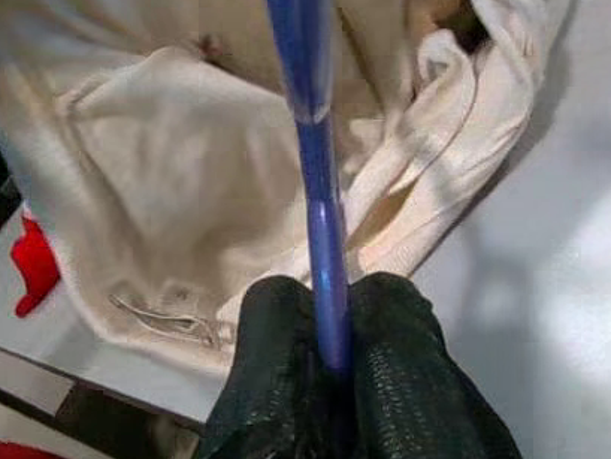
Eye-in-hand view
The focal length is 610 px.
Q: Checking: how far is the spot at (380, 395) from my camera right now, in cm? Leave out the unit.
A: 6.5
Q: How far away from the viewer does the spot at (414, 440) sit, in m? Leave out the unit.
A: 0.059
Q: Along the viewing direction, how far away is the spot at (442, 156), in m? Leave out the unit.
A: 0.212
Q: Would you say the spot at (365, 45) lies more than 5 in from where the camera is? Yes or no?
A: yes
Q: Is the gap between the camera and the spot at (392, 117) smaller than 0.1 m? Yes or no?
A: no
